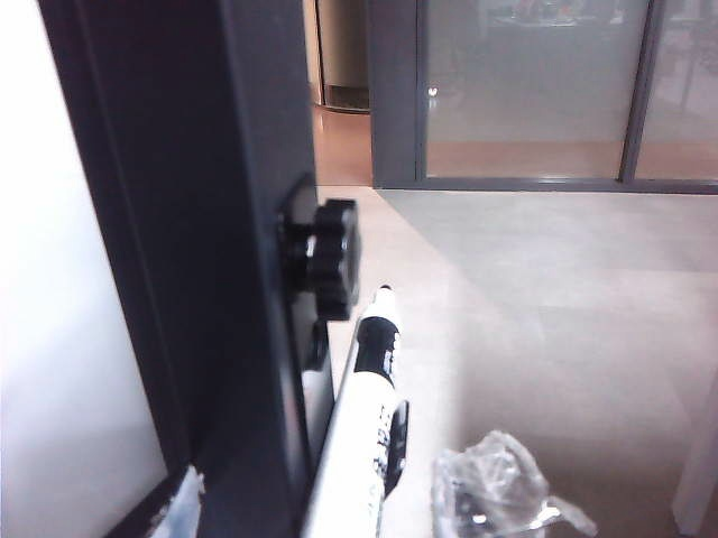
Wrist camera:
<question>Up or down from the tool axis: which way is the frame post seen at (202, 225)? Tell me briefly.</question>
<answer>Shift up.</answer>
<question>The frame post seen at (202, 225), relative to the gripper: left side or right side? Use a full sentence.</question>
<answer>Horizontally, the frame post seen at (202, 225) is offset from the gripper to the left.</answer>
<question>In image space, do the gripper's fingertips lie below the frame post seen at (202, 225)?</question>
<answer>Yes.</answer>
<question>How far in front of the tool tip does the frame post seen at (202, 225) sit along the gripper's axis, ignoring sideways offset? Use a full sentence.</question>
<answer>In the gripper's forward direction, the gap from the tips to the frame post seen at (202, 225) measures 0.3in.</answer>
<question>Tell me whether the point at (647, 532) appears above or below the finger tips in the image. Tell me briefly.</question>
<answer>The point at (647, 532) appears below the finger tips in the image.</answer>
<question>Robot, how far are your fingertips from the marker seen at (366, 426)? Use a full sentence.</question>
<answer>The distance from the fingertips to the marker seen at (366, 426) is 0.8in.</answer>
